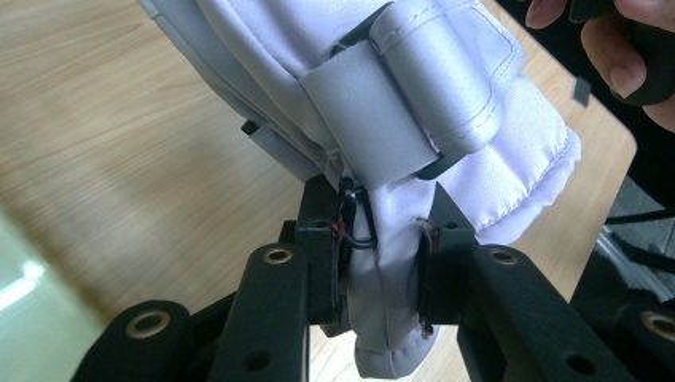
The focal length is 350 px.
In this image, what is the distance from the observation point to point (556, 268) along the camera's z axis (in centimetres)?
31.1

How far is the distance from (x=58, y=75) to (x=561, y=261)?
0.430m

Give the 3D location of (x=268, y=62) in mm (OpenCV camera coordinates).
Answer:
(-16, -30, 81)

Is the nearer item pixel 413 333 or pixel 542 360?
pixel 542 360

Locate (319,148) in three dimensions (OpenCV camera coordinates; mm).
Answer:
(-5, -12, 97)

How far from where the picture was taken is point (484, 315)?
0.067 m

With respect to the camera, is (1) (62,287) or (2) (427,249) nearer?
(2) (427,249)

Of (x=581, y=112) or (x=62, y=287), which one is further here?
(x=581, y=112)

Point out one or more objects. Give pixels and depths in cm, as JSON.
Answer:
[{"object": "lilac cuff fabric", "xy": [394, 263], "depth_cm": 8.4}, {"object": "strap", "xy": [366, 112], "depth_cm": 7.6}]

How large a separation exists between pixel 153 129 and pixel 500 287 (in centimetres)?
24.6

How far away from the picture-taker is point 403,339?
3.70 inches

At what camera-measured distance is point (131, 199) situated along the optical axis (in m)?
0.219

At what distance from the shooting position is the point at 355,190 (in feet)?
0.277

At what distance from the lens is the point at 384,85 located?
7.4 centimetres

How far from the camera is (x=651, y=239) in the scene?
52.99 inches

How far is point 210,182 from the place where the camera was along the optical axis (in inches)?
9.43

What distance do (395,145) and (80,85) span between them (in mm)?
256

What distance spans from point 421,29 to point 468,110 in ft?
0.060
